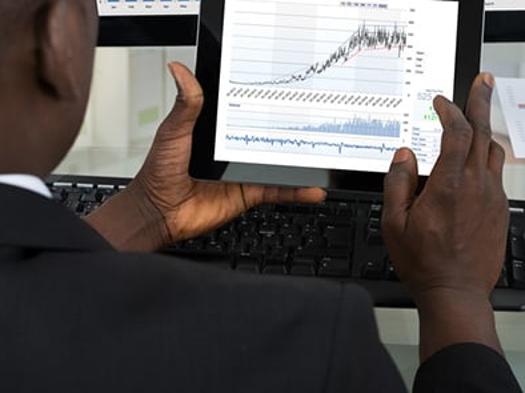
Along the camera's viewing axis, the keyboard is 1.5m out.
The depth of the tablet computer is 1.6m.
